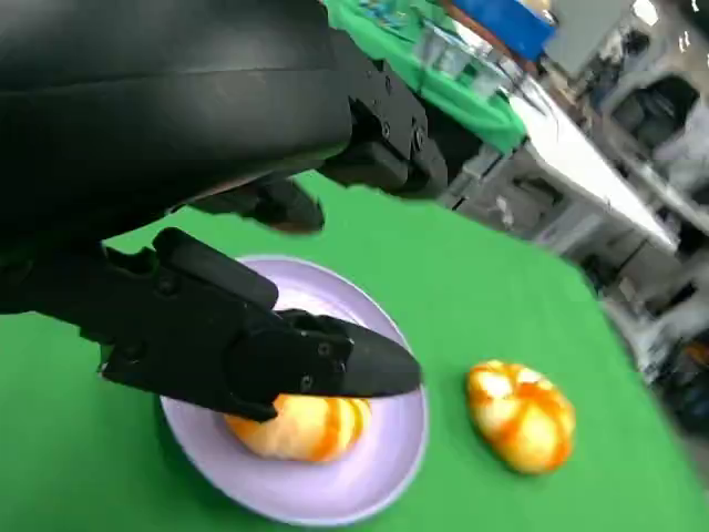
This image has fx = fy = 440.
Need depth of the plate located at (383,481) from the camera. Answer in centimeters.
28.0 cm
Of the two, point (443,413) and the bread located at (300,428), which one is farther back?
point (443,413)
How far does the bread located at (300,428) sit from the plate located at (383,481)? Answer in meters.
0.074 m
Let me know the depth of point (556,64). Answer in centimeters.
114.7 cm
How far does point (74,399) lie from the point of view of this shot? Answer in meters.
0.235 m
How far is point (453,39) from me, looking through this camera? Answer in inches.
33.1 in
